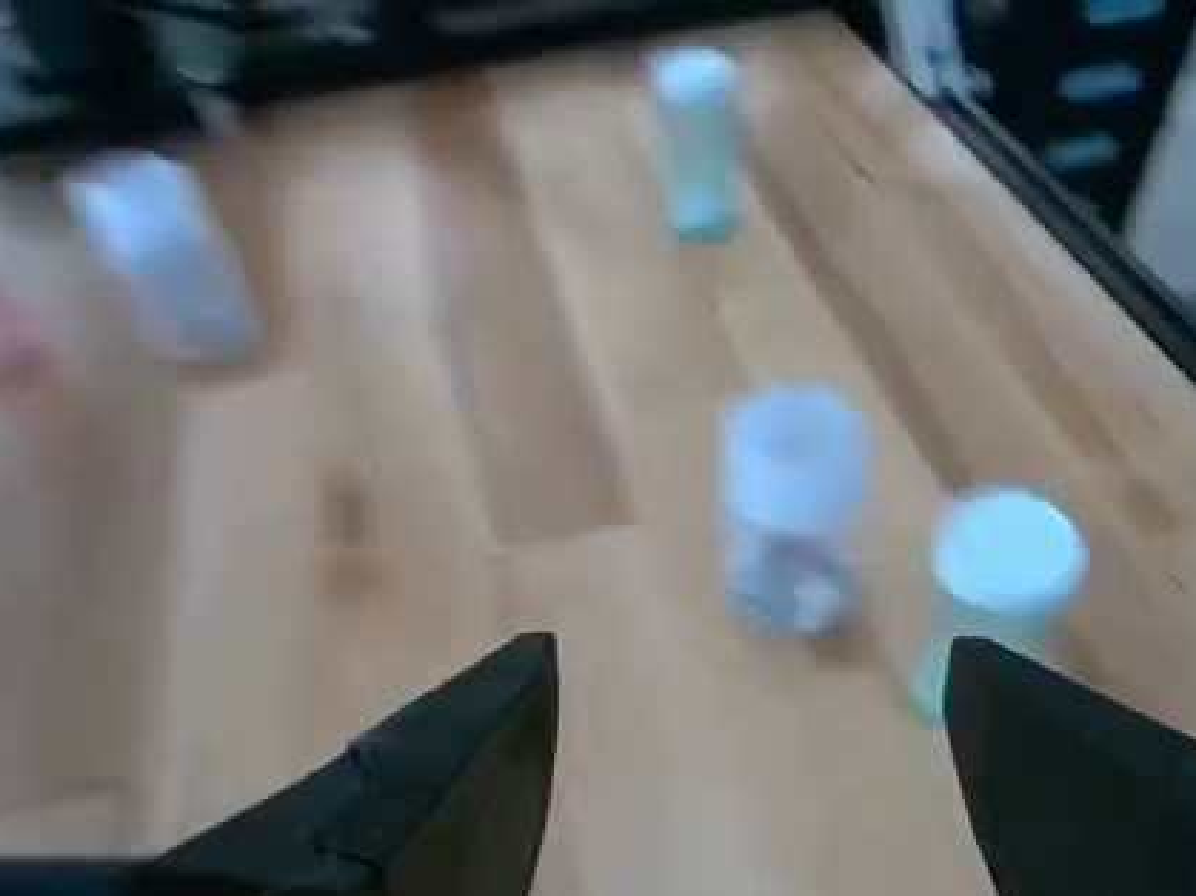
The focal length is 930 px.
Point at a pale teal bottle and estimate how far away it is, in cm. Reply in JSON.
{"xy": [689, 72], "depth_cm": 31.0}
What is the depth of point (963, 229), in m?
0.348
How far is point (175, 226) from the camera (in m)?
0.284
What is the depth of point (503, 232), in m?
0.362
